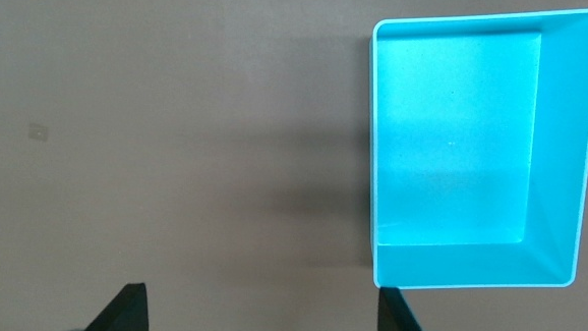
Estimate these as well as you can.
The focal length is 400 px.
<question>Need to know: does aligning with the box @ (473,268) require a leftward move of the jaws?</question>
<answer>No</answer>
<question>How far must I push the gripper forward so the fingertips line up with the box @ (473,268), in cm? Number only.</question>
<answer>34.4</answer>
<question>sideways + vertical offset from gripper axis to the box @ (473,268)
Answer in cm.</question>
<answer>25.6 to the right, 13.5 down</answer>
